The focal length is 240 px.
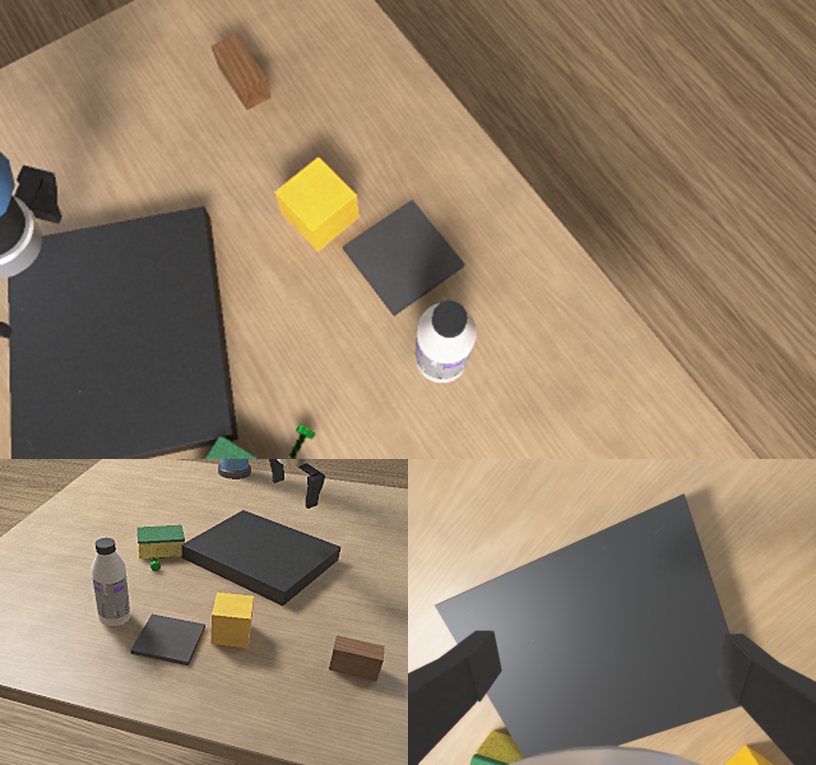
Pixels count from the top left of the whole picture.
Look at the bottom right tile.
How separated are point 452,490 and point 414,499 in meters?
0.039

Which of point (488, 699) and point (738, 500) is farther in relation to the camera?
point (488, 699)

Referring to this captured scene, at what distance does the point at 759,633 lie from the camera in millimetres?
248

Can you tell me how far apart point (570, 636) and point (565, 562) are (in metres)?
0.068

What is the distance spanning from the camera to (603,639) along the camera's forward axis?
22.2 centimetres

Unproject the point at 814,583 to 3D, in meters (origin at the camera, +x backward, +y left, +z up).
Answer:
(-0.234, -0.199, 0.028)

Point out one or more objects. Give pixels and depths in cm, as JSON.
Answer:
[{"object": "box", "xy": [603, 636], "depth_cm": 22.1}]

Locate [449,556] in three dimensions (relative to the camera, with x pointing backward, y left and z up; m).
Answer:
(-0.242, 0.164, 0.056)

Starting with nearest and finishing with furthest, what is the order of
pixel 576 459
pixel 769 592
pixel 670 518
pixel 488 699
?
pixel 670 518 → pixel 576 459 → pixel 769 592 → pixel 488 699

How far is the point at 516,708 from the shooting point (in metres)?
0.243

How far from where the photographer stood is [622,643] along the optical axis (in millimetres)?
222

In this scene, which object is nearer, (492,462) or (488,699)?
(492,462)

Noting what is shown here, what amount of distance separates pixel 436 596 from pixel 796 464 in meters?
0.368

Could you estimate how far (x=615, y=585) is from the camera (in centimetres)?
21.0

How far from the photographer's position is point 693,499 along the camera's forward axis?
0.220m

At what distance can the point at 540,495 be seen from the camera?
225mm

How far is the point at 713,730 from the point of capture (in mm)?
277

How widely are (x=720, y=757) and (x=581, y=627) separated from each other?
0.233m
